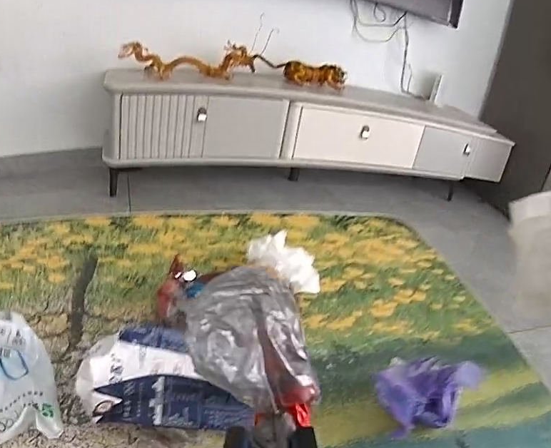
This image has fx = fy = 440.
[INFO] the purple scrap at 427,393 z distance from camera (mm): 248
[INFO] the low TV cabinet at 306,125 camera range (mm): 1621
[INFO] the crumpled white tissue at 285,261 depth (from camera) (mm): 390
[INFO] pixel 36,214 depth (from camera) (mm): 1346
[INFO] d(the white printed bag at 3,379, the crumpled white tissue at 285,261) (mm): 252
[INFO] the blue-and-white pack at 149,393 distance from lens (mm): 235
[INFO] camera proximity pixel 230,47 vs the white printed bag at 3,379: white printed bag at 3,379
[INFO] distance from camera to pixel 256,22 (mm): 1621
